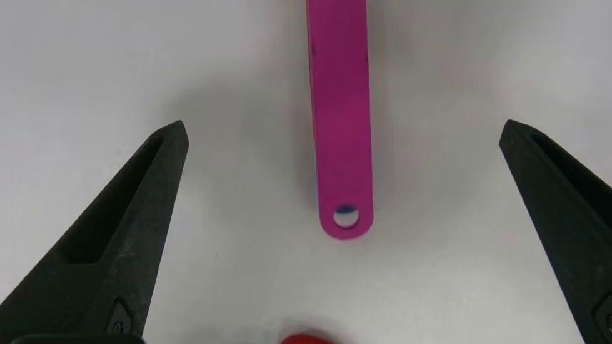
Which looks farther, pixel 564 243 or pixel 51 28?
pixel 51 28

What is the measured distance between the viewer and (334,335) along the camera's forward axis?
17.1 cm

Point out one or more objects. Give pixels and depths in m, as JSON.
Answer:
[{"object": "pink strip", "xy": [339, 85], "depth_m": 0.124}]

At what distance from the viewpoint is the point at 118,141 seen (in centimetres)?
15.4

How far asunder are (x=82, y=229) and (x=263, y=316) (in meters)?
0.103

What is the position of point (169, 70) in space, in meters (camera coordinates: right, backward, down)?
(-0.051, -0.150, -0.038)

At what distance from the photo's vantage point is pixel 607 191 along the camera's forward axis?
0.282 ft

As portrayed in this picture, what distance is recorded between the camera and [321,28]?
4.71 inches

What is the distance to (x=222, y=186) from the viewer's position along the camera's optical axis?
0.520 ft

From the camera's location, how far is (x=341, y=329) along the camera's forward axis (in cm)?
17.1

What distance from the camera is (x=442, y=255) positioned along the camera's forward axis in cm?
16.6

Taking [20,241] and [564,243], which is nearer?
[564,243]

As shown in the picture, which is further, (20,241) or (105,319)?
(20,241)

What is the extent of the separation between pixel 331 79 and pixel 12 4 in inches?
4.75

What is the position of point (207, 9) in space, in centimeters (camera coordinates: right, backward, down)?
(-3.6, -14.6, -6.0)

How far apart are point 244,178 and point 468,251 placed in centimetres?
9.6

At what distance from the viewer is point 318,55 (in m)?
0.122

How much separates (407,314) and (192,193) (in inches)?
3.99
